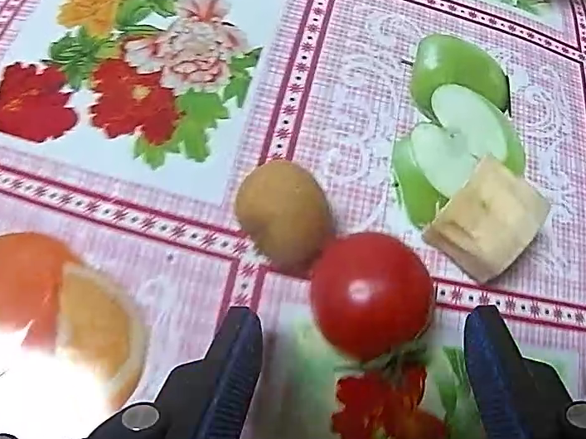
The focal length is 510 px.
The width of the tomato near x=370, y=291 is 3.0 centimeters.
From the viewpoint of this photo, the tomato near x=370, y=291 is 12.1 centimeters away.
